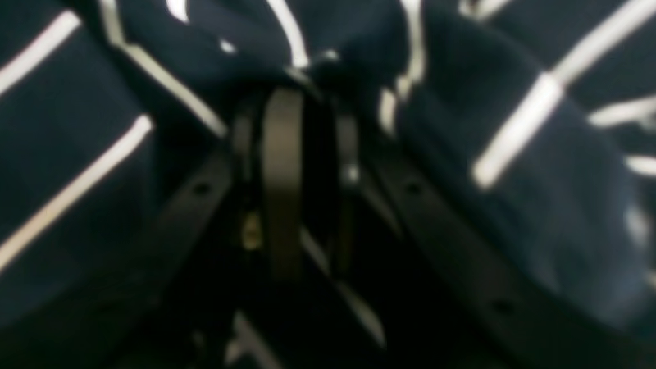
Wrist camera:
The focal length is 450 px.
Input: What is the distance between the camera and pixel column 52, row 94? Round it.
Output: about 10 cm
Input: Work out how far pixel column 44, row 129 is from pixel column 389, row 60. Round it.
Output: about 8 cm
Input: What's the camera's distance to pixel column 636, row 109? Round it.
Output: about 11 cm
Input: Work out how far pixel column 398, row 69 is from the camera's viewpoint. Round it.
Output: about 10 cm
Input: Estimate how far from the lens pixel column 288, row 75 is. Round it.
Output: about 10 cm
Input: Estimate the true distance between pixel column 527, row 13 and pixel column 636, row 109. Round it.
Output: about 4 cm
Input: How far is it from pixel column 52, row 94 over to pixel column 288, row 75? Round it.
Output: about 6 cm
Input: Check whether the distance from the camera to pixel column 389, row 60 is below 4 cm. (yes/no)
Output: no
